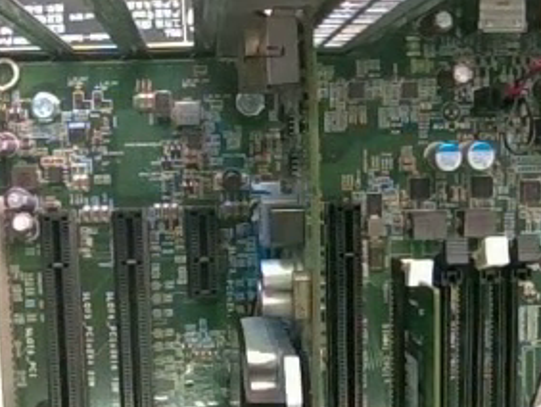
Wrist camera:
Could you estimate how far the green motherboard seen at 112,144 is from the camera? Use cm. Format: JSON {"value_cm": 21.6}
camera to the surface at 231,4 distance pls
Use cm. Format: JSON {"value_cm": 13.6}
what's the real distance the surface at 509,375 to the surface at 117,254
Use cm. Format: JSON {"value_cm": 12.3}
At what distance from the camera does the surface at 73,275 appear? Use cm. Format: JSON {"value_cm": 21.6}
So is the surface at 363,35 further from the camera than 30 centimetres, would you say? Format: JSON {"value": false}
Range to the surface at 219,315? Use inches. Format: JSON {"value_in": 8.7}
